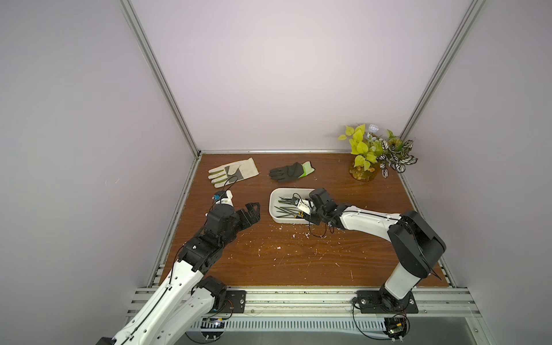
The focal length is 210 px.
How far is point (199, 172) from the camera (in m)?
1.169
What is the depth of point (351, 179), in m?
1.117
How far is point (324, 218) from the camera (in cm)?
70.9
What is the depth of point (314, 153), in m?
1.248
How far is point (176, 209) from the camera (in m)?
1.061
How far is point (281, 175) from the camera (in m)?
1.116
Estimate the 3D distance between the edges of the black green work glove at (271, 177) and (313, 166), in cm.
24.1
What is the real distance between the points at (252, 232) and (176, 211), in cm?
42.7
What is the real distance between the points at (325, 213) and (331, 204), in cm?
3.9
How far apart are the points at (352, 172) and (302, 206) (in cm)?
43.4
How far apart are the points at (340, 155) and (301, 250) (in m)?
0.609
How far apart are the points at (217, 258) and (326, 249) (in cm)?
49.7
